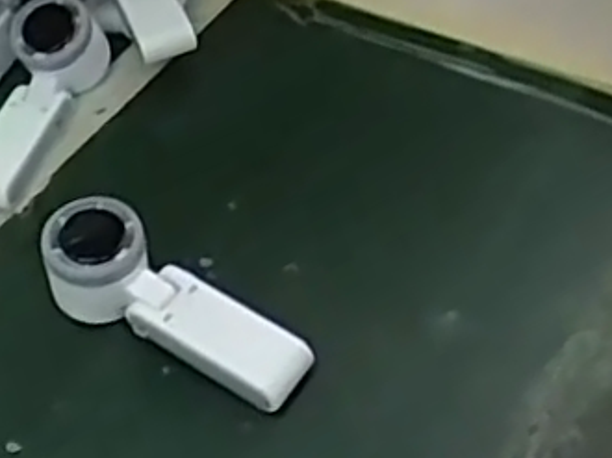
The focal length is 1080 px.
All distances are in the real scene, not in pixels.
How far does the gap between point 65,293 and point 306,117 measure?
0.754 ft

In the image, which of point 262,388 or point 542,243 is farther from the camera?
point 542,243

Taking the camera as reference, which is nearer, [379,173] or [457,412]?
[457,412]

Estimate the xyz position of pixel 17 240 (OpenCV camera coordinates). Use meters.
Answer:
(-0.183, 0.007, 0.678)

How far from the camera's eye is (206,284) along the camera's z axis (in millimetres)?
612

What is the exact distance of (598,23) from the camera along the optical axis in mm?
816

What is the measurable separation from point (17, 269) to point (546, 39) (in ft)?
1.44

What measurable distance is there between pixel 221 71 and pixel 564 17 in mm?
266

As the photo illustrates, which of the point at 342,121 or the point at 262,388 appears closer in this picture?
the point at 262,388

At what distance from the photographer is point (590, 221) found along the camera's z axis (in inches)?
25.40

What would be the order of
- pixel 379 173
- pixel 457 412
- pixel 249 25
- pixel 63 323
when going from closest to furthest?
pixel 457 412
pixel 63 323
pixel 379 173
pixel 249 25

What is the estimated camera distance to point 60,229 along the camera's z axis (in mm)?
613

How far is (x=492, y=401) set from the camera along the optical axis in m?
0.58

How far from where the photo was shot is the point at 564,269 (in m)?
0.63

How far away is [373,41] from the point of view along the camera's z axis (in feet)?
2.55

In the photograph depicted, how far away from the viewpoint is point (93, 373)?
613 mm

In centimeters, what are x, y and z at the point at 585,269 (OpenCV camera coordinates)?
(16.2, 2.3, 63.2)

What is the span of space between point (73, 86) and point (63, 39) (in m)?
0.04

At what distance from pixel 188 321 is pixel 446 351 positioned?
144mm

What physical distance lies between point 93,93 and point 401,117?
0.22 meters

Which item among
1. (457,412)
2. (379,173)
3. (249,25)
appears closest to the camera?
(457,412)

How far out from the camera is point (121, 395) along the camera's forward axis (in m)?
0.60

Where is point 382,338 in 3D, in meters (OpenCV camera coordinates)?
(0.045, 0.064, 0.632)
